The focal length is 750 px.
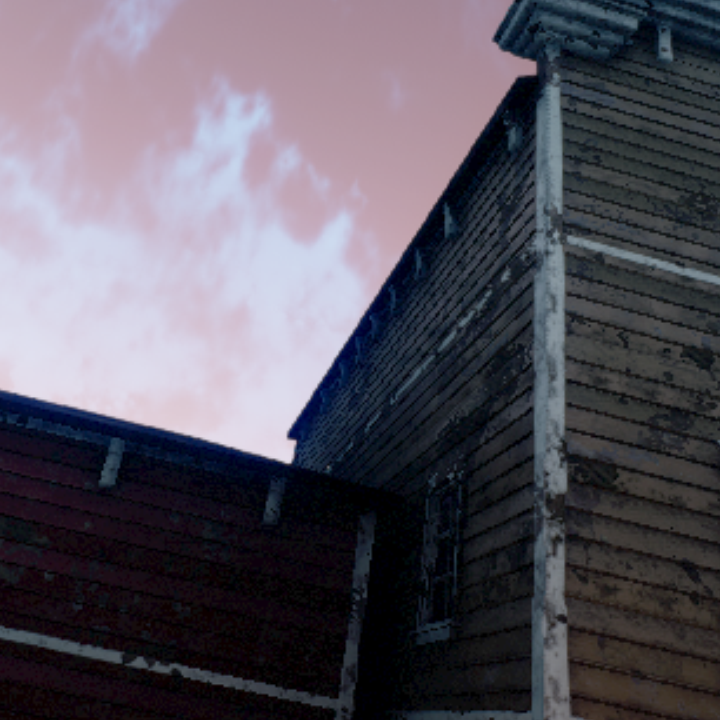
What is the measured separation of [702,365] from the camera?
7.00 metres

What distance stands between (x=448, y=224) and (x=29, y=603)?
6570 mm

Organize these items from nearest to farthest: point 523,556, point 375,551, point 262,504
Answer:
point 523,556 → point 262,504 → point 375,551

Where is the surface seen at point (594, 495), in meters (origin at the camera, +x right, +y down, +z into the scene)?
(1.77, 1.01, 6.13)

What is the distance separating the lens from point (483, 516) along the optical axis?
277 inches

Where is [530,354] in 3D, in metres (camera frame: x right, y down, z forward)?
(1.46, -0.08, 6.82)

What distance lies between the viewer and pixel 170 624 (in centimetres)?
752

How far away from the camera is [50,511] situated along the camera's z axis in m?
7.57

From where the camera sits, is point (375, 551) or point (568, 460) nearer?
point (568, 460)

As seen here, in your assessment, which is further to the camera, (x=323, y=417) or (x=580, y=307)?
(x=323, y=417)

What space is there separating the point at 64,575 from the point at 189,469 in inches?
64.1

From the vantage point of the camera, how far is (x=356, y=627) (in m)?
8.05

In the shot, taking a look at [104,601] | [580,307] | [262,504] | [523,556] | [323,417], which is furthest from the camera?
[323,417]

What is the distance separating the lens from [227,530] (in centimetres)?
805

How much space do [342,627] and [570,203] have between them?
4828 millimetres

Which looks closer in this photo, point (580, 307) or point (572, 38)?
point (580, 307)

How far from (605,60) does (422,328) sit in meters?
3.92

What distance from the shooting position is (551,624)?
5.57 meters

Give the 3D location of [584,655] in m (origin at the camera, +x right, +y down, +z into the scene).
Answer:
(1.51, 2.01, 5.57)

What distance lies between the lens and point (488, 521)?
689 centimetres

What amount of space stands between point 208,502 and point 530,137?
5190 millimetres

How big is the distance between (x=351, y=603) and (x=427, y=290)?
437cm

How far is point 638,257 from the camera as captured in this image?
7.30m
